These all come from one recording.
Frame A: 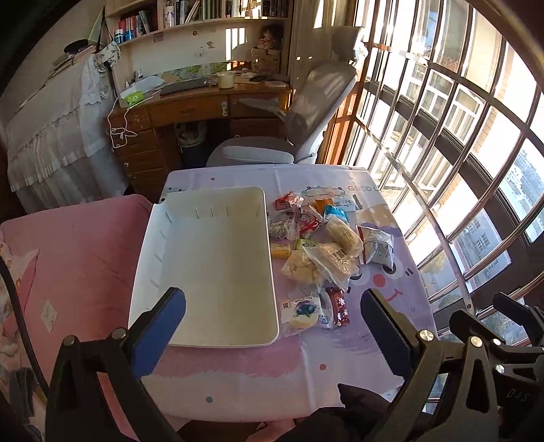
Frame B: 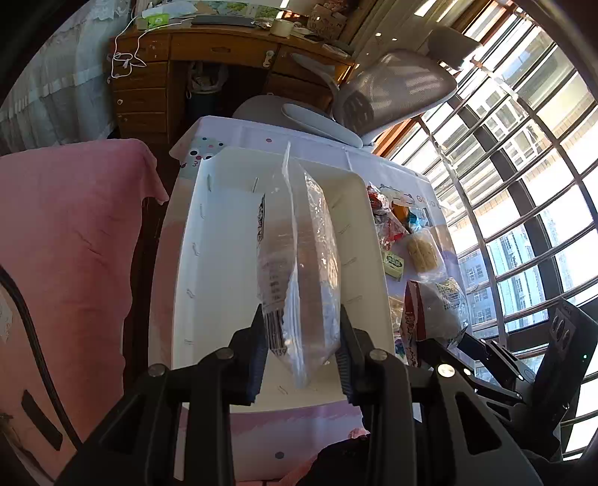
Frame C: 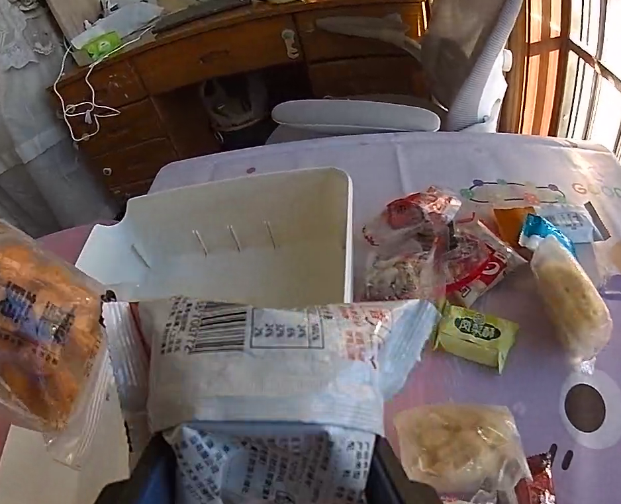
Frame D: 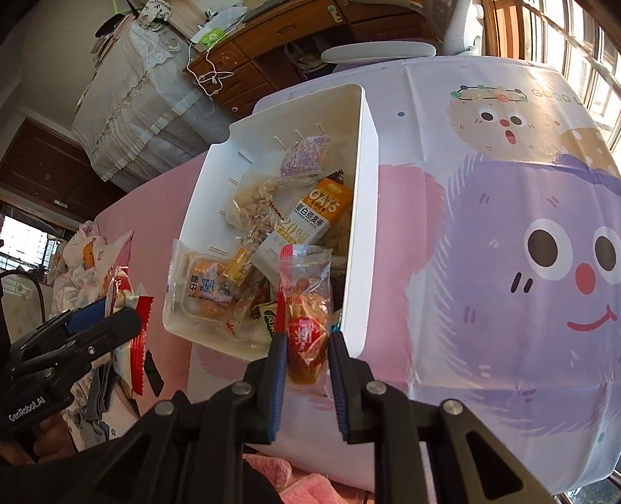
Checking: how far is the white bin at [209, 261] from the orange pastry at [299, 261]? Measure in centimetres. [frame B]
24.2 centimeters

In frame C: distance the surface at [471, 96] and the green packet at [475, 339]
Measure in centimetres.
44.3 centimeters

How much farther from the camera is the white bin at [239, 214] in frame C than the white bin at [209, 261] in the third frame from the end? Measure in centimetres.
8.1 centimeters

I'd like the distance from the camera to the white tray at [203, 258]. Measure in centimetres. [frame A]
45.1 centimeters

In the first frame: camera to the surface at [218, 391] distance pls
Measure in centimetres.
29.3 centimeters

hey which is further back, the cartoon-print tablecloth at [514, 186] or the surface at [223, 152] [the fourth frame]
the surface at [223, 152]

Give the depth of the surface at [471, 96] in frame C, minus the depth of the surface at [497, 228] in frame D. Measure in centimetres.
35.7 centimeters

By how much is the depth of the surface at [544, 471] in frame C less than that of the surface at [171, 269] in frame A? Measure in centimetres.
21.4 centimeters

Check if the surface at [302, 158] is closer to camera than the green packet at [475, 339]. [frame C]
nope

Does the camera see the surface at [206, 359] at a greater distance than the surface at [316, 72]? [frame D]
nope

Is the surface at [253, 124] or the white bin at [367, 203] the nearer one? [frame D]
the white bin at [367, 203]

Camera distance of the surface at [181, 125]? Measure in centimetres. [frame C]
136.1 centimeters

